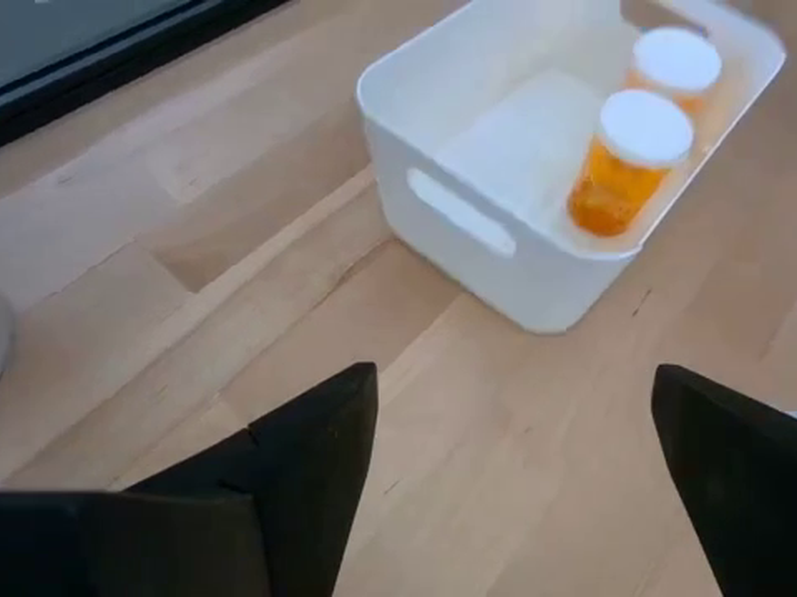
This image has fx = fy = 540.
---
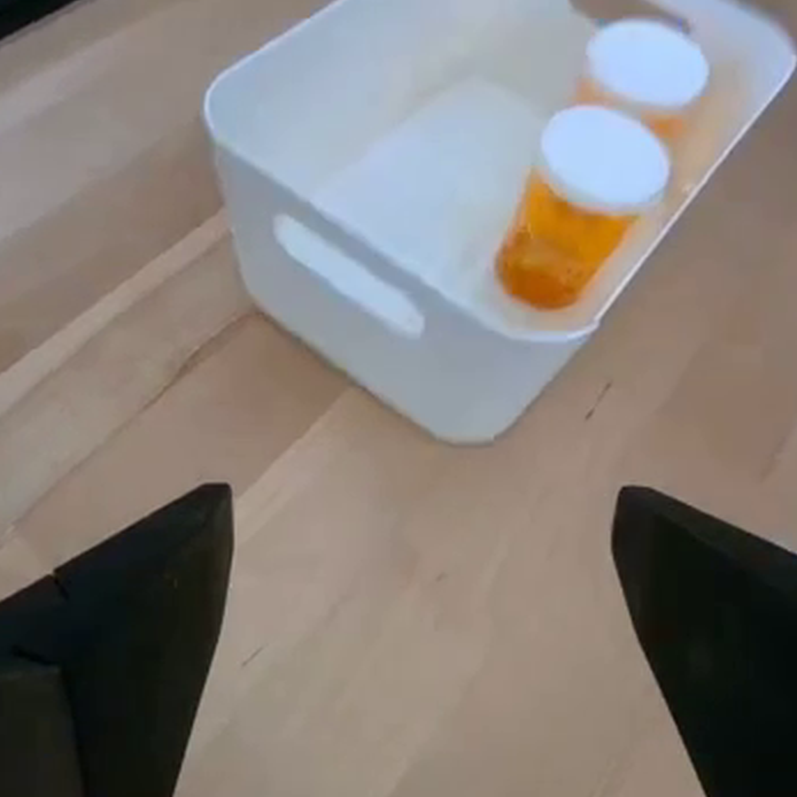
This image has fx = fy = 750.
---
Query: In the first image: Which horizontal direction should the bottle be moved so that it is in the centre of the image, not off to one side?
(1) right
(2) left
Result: 2
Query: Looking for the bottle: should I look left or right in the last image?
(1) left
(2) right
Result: 2
